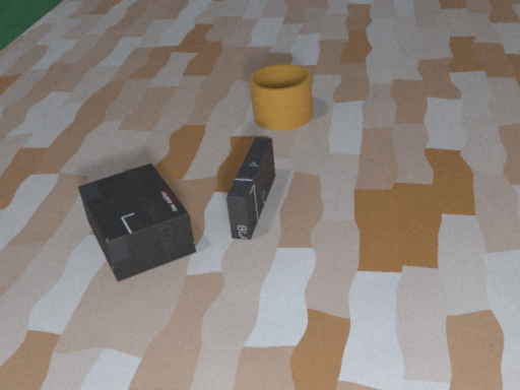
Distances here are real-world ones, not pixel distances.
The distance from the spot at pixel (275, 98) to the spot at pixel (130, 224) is 22.8 centimetres.
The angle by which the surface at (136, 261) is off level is 90°.
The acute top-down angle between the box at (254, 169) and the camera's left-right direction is 77°.
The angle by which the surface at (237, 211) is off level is 90°.
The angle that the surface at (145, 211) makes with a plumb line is 90°.
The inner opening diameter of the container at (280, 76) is 5.6 centimetres.
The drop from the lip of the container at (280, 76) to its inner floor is 4.2 centimetres.
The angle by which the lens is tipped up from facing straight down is 56°.
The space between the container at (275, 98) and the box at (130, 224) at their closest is 15.0 centimetres.
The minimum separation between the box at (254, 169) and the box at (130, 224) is 3.1 centimetres.
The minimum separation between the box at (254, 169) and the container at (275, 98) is 8.5 centimetres.
